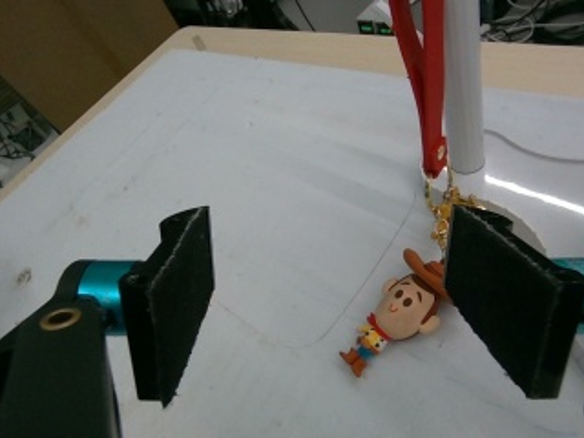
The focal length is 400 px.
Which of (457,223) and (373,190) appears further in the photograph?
(373,190)

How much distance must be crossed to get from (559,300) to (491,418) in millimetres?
141

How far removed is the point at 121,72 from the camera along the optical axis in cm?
171.8

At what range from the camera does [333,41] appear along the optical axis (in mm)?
443

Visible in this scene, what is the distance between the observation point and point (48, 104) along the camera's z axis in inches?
63.14

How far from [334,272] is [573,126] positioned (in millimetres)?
173

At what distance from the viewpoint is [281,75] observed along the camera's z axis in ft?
1.348

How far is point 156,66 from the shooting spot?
1.833 feet

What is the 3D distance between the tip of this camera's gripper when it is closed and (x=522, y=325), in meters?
0.054

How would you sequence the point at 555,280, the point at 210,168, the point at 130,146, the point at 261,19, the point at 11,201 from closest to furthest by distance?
the point at 555,280 → the point at 210,168 → the point at 130,146 → the point at 11,201 → the point at 261,19

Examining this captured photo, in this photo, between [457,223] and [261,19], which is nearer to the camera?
[457,223]

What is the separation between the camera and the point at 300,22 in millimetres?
1391

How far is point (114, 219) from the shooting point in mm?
375

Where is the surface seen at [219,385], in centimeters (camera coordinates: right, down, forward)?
(-4.3, 9.8, 23.3)

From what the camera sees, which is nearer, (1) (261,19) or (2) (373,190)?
(2) (373,190)

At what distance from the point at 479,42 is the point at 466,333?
0.460 ft

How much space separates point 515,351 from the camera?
77 mm

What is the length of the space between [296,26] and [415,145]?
49.60 inches

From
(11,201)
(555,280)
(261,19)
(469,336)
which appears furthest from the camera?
(261,19)

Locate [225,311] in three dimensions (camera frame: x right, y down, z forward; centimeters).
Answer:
(-4.4, 6.1, 26.3)

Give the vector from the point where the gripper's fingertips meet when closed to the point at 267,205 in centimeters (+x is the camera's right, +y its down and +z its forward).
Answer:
(-2.7, -1.7, 19.5)

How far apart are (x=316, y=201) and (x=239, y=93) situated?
0.632 ft

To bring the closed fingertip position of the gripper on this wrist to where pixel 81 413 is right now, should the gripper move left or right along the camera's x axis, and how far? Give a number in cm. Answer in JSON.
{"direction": "left", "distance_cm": 3.3}

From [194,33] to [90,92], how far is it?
50.99 inches

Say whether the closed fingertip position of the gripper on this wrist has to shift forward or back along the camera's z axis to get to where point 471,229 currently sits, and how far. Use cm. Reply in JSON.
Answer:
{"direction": "back", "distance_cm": 2.0}

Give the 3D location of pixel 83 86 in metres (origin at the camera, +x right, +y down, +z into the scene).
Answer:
(-0.880, -0.558, 1.651)

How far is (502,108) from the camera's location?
0.276 metres
